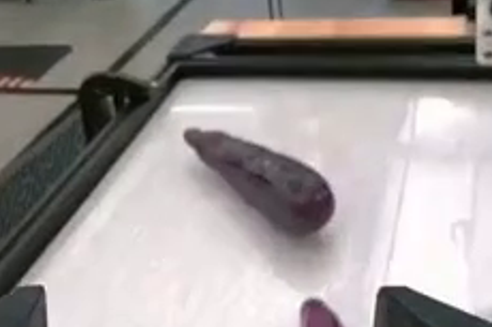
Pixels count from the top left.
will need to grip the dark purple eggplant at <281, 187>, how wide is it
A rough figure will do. 37 millimeters
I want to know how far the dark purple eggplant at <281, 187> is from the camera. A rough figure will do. 458 millimeters
